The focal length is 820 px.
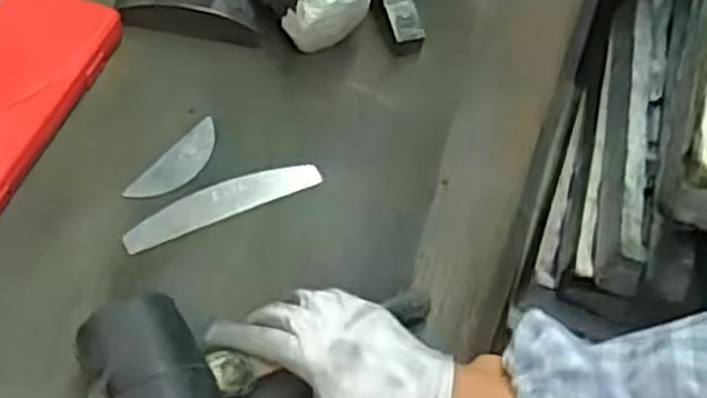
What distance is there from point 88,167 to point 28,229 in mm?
71

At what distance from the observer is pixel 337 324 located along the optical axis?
0.507 meters

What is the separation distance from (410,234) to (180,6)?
0.268 metres

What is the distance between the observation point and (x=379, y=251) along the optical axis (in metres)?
0.625

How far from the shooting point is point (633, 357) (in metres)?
0.497

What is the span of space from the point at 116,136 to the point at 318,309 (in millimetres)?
231

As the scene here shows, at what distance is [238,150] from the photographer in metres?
0.648

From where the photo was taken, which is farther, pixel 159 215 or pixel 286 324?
pixel 159 215

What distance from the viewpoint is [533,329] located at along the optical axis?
49.3cm

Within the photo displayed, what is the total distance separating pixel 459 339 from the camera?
589mm

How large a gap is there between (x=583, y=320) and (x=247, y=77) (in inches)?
30.59

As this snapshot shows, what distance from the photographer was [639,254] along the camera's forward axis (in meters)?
1.115

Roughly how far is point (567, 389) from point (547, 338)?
2.9 centimetres

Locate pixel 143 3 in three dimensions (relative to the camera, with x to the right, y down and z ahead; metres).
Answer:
(-0.177, -0.165, 0.678)

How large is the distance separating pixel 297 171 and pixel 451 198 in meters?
0.121

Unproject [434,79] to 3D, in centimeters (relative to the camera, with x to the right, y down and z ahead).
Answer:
(6.4, -10.1, 72.8)

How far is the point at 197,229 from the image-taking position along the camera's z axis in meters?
0.599

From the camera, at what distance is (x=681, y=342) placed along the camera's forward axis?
49.3cm

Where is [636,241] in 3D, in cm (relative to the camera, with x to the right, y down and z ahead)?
(35.0, 5.6, 113.7)
